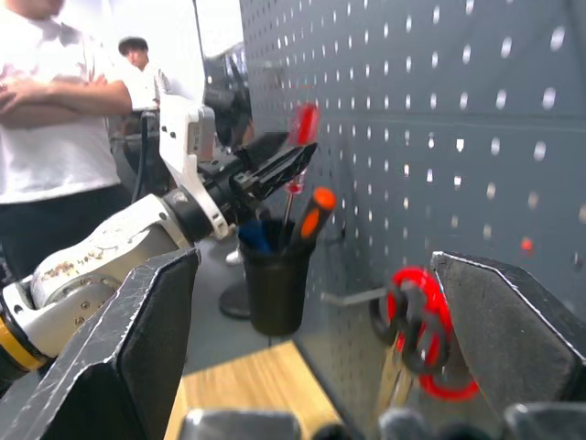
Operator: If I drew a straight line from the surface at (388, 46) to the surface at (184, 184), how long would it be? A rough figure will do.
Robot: 7 in
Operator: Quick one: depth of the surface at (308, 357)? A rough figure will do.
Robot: 23 in
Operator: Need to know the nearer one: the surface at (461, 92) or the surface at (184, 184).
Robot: The surface at (461, 92)
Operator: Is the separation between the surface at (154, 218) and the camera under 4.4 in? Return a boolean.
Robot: False
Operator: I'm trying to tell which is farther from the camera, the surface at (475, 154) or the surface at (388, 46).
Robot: The surface at (388, 46)
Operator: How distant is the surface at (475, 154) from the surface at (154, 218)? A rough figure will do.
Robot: 8 in
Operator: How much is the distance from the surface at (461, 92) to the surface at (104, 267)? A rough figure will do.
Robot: 10 in
